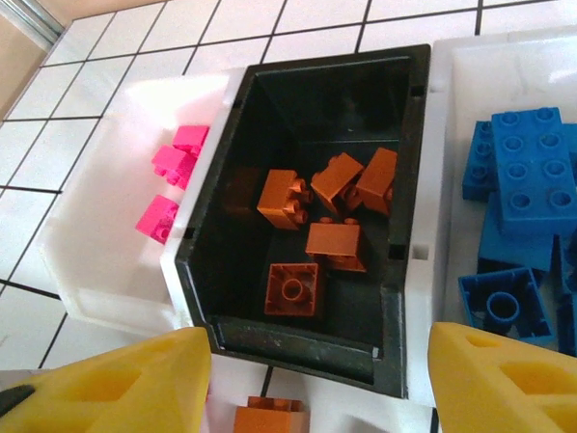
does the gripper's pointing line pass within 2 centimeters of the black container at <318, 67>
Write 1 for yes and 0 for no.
0
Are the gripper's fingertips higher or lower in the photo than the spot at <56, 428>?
In the photo, the gripper's fingertips appear higher than the spot at <56, 428>.
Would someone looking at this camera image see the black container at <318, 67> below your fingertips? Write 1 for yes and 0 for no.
0.
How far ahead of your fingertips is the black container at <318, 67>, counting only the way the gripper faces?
Around 0.179 meters forward.
